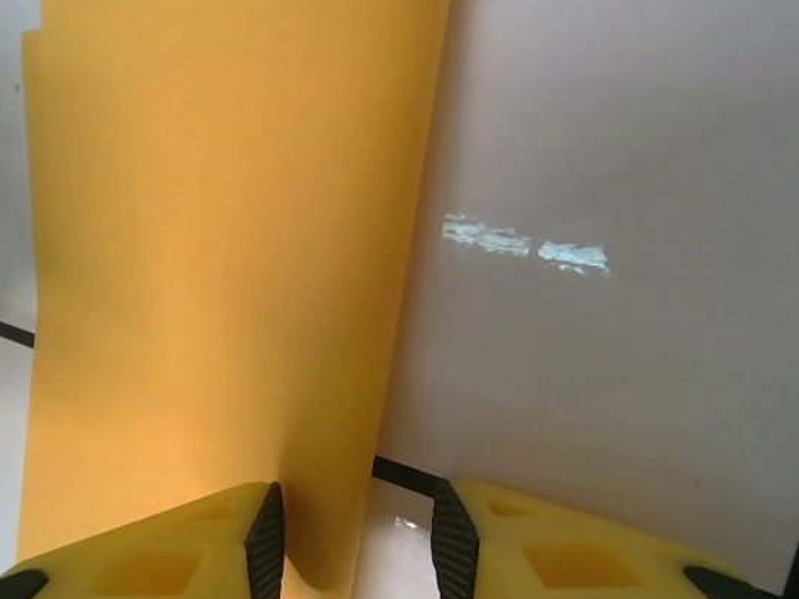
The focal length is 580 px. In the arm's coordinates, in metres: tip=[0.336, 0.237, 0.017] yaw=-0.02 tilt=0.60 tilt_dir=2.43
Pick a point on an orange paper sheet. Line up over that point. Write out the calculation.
Orange paper sheet: pixel (229, 89)
Spot straight below the gripper: (375, 498)
Offset right in the picture ≈ -0.023 m
Offset up in the picture ≈ 0.070 m
Picture right, in the arm's axes = (cos(yaw), sin(yaw)) = (cos(-0.02), sin(-0.02)) = (1.000, -0.020)
Picture up, in the arm's axes = (-sin(yaw), cos(yaw)) = (0.020, 1.000)
Move = offset right × picture right + offset up × picture up = -0.023 × (1.000, -0.020) + 0.070 × (0.020, 1.000) = (-0.022, 0.070) m
Target = tip + move = (0.336, 0.237) + (-0.022, 0.070) = (0.314, 0.307) m
Distance to move = √((-0.022)² + 0.070²) = 0.073 m
Lined up already (within 0.02 m)? 0.073 ≥ 0.02, so no
